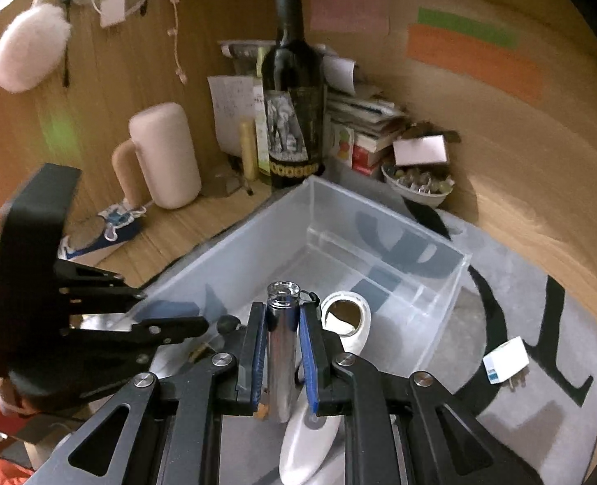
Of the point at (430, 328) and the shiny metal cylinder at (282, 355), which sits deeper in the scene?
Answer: the point at (430, 328)
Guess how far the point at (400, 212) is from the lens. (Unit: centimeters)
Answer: 30 cm
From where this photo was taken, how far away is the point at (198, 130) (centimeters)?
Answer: 37 cm
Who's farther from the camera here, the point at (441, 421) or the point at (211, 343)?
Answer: the point at (211, 343)
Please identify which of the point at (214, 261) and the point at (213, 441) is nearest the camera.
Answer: the point at (213, 441)
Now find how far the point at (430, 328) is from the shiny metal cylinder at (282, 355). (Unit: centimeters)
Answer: 16 cm
